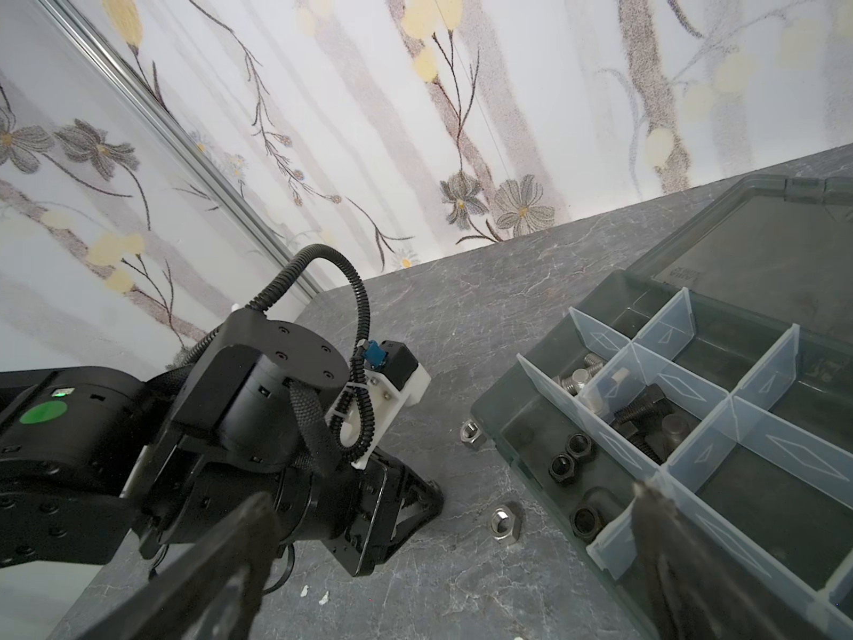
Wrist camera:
> If this photo were rotated 360 degrees, which side would the black nut at (563,465) be on, left or right?
right
> If the gripper swept sideways toward the black nut at (563,465), which of its sides, left or right, would the gripper reach first, as seen from the camera?
left
